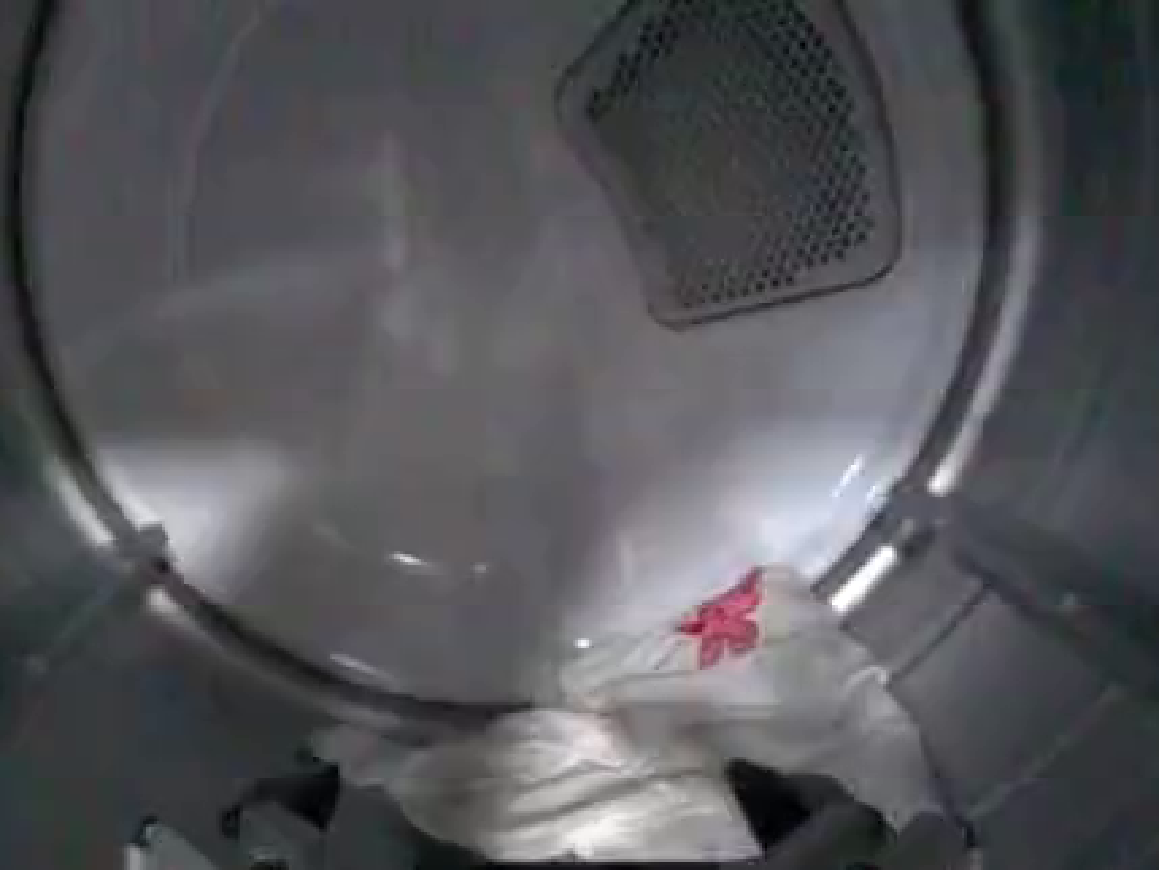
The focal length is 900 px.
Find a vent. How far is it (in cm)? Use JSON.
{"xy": [717, 98], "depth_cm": 50.8}
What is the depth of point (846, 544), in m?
0.588
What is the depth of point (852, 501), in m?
0.582
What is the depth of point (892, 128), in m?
0.501
